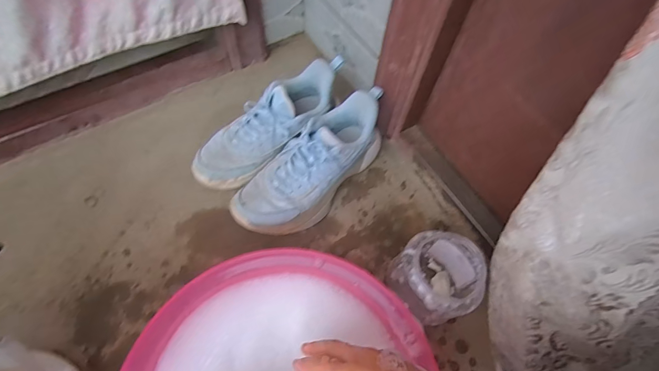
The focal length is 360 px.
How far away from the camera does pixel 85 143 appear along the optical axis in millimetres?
613

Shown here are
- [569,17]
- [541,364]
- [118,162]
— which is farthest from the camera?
[118,162]

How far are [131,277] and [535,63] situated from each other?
598 millimetres

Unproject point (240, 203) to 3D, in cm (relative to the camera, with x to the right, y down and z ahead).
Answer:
(-13.9, 2.7, 55.5)

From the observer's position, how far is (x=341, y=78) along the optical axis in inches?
27.54

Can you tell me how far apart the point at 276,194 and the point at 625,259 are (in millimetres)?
418

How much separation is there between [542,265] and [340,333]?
0.792 ft

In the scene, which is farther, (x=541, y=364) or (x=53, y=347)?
(x=53, y=347)

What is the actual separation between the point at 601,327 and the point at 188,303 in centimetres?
42.7

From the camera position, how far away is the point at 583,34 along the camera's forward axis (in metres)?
0.33

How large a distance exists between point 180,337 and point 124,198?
0.30 meters

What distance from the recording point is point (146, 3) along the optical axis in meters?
0.53

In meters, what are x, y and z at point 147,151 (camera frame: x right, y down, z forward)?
(-0.324, -0.061, 0.635)

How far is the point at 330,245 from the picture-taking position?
22.30 inches

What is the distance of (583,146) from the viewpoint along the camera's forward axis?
0.25 meters

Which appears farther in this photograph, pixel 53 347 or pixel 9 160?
pixel 9 160

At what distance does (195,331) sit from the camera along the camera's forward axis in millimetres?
418

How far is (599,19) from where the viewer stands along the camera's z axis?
311 millimetres

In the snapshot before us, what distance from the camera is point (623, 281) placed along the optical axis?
11.11 inches

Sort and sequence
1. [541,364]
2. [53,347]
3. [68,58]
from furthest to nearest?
[68,58], [53,347], [541,364]

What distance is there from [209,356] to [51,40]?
1.656 feet

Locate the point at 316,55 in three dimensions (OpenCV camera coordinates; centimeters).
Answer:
(-2.7, -26.4, 72.2)

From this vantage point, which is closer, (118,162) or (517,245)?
(517,245)
